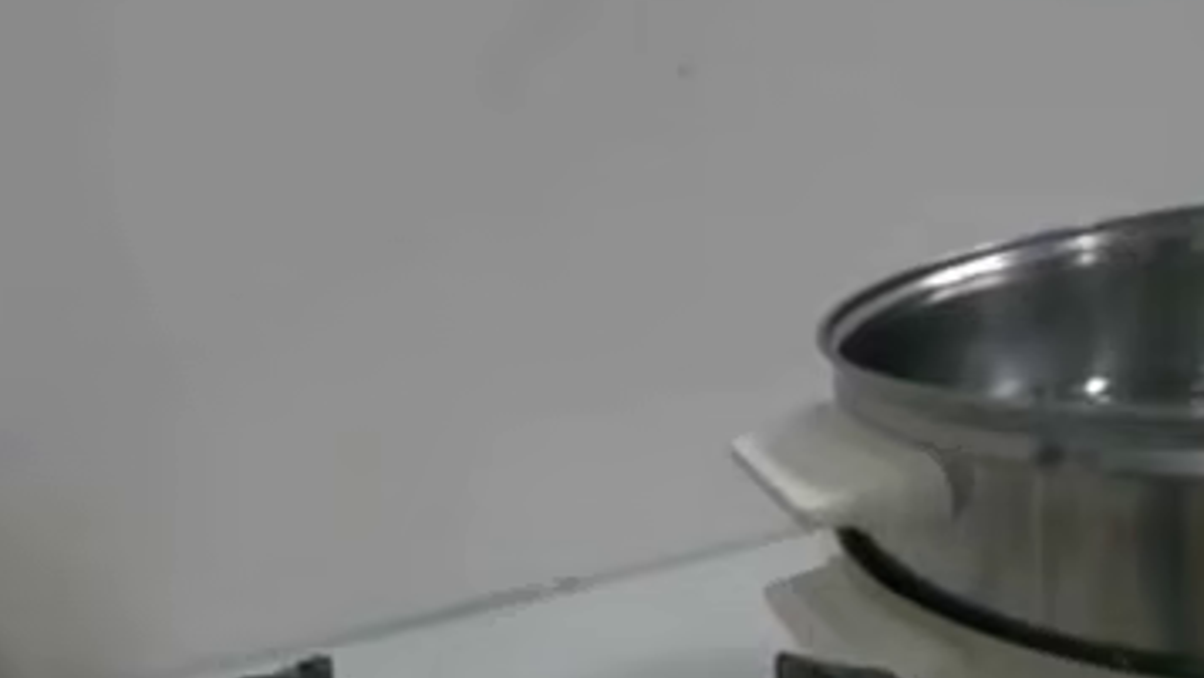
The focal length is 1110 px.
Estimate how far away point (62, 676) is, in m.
0.751
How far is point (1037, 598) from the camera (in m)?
0.308
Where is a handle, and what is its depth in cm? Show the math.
Position in the image: (831, 467)
Edge pixels: (748, 473), (930, 455)
Span in the image = sqrt((930 - 748)^2 + (473 - 455)^2) = 183 px
Real span ≈ 5.8 cm
Depth = focal length * real span / span in the image = 1110 * 5.8 / 183 = 35.2 cm
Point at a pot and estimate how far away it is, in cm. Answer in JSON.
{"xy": [1182, 446], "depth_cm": 26.5}
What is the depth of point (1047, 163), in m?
0.744
